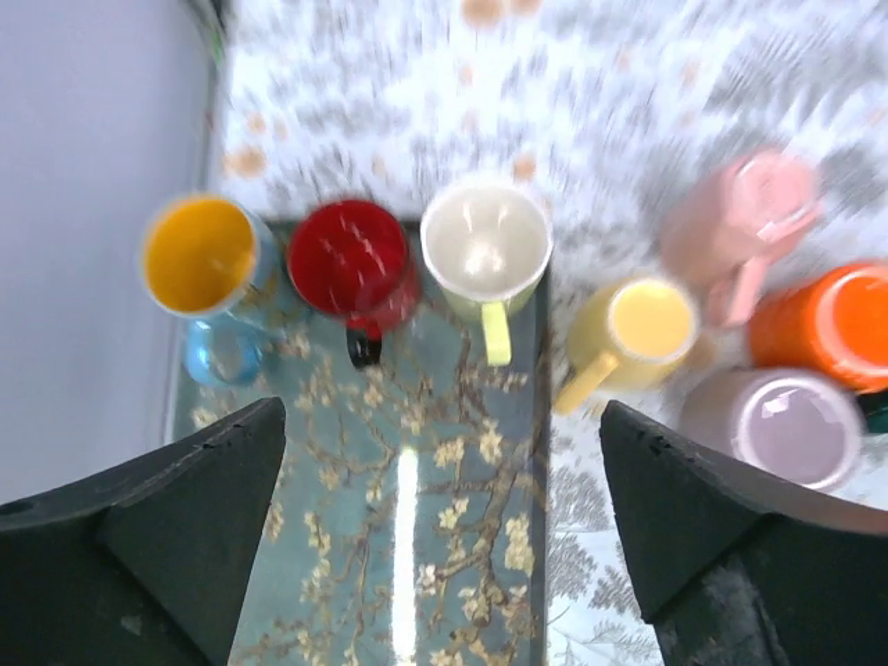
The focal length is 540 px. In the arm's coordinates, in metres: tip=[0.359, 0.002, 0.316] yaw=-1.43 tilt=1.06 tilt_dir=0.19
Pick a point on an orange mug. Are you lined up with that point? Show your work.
Orange mug: pixel (824, 325)
Where the gripper would land if lowered straight down: (473, 431)
Gap right in the picture ≈ 0.228 m
Gap up in the picture ≈ 0.066 m
Picture right, in the arm's axes = (cos(yaw), sin(yaw)) = (cos(-1.43), sin(-1.43)) = (0.140, -0.990)
Picture up, in the arm's axes = (-sin(yaw), cos(yaw)) = (0.990, 0.140)
Move = gap right × picture right + gap up × picture up = 0.228 × (0.140, -0.990) + 0.066 × (0.990, 0.140) = (0.097, -0.216) m
Goal = tip + move = (0.359, 0.002) + (0.097, -0.216) = (0.456, -0.214) m
Length of the move = √(0.097² + (-0.216)²) = 0.237 m
Lined up (within 0.02 m)? 0.237 ≥ 0.02, so no
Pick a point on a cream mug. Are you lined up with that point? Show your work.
Cream mug: pixel (486, 229)
Where the gripper would land if lowered straight down: (473, 431)
Gap right in the picture ≈ 0.012 m
Gap up in the picture ≈ 0.137 m
Picture right, in the arm's axes = (cos(yaw), sin(yaw)) = (cos(-1.43), sin(-1.43)) = (0.140, -0.990)
Picture up, in the arm's axes = (-sin(yaw), cos(yaw)) = (0.990, 0.140)
Move = gap right × picture right + gap up × picture up = 0.012 × (0.140, -0.990) + 0.137 × (0.990, 0.140) = (0.137, 0.007) m
Goal = tip + move = (0.359, 0.002) + (0.137, 0.007) = (0.496, 0.009) m
Length of the move = √(0.137² + 0.007²) = 0.137 m
Lined up (within 0.02 m)? 0.137 ≥ 0.02, so no
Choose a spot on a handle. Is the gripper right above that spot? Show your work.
Handle: pixel (590, 378)
Where the gripper would land if lowered straight down: (473, 431)
Gap right in the picture ≈ 0.081 m
Gap up in the picture ≈ 0.034 m
Picture right, in the arm's axes = (cos(yaw), sin(yaw)) = (cos(-1.43), sin(-1.43)) = (0.140, -0.990)
Picture up, in the arm's axes = (-sin(yaw), cos(yaw)) = (0.990, 0.140)
Move = gap right × picture right + gap up × picture up = 0.081 × (0.140, -0.990) + 0.034 × (0.990, 0.140) = (0.045, -0.075) m
Goal = tip + move = (0.359, 0.002) + (0.045, -0.075) = (0.404, -0.073) m
Length of the move = √(0.045² + (-0.075)²) = 0.087 m
Lined up (within 0.02 m)? 0.087 ≥ 0.02, so no
